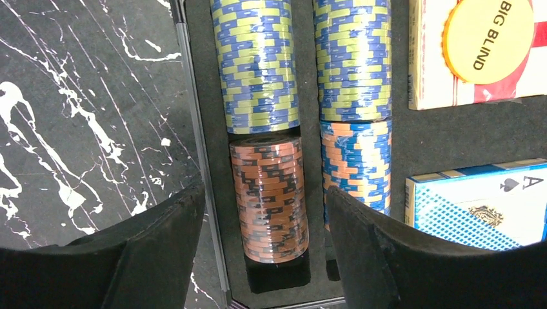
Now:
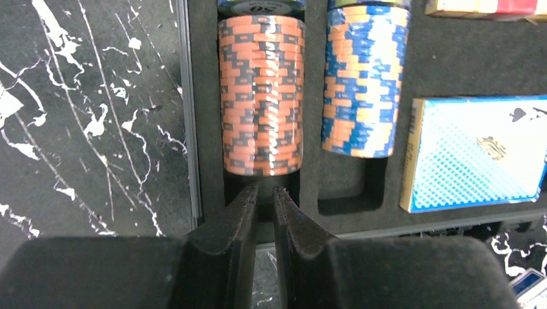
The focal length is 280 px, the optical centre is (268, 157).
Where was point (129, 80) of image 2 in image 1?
[163, 171]
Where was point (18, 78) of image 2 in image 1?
[81, 179]
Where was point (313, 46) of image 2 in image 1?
[309, 150]
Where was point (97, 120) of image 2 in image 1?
[141, 204]
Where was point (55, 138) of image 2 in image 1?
[110, 221]
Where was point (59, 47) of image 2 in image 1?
[109, 152]
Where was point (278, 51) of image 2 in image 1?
[278, 170]
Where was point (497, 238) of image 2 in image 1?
hidden
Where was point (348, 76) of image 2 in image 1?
[340, 177]
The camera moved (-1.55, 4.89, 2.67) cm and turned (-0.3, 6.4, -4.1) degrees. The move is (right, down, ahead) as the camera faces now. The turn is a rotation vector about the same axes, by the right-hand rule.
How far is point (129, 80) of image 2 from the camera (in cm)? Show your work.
Match in image 1: (163, 171)
Lens distortion: small
With the camera's turn undone = (163, 171) rotated by (0.3, -6.4, 4.1) degrees = (125, 161)
Parallax in y = 161 - 80 = 81 px
Pixels from centre = 161 - 157 = 4 px
Depth = (focal length * move down - pixels from centre * move ahead) / parallax = (280 * 4.89 - 4 * 2.67) / 81 = (1369.2 - 10.68) / 81 = 1358.52 / 81 = 16.8 cm
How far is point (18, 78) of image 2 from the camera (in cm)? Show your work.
Match in image 1: (81, 179)
Lens distortion: small
With the camera's turn undone = (81, 179) rotated by (0.3, -6.4, 4.1) degrees = (31, 164)
Parallax in y = 164 - 78 = 86 px
Pixels from centre = 164 - 157 = 7 px
Depth = (focal length * move down - pixels from centre * move ahead) / parallax = (280 * 4.89 - 7 * 2.67) / 86 = (1369.2 - 18.69) / 86 = 1350.51 / 86 = 15.7 cm
